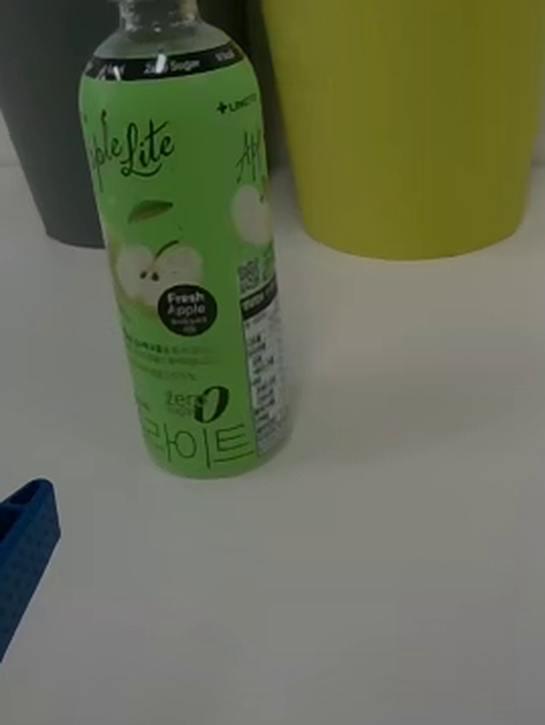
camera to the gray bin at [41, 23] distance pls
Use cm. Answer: Looks like 45.1 centimeters.
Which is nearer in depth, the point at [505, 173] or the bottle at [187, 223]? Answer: That's the bottle at [187, 223].
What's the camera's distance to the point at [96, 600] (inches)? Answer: The depth is 11.4 inches.
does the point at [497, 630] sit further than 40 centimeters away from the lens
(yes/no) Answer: no
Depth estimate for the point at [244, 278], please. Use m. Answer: That's 0.289 meters.
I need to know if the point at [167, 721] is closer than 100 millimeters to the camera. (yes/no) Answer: no
